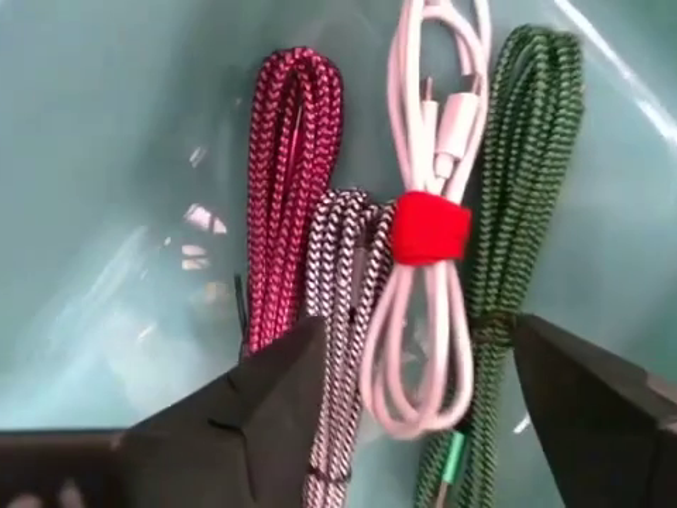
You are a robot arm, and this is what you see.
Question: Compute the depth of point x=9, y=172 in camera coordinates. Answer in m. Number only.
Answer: 0.129

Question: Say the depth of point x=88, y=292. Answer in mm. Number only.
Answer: 135

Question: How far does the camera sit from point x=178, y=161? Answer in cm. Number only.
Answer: 13.4

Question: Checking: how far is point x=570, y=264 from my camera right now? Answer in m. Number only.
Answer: 0.144

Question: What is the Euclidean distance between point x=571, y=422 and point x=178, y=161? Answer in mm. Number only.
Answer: 118

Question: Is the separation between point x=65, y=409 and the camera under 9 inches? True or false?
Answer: True.

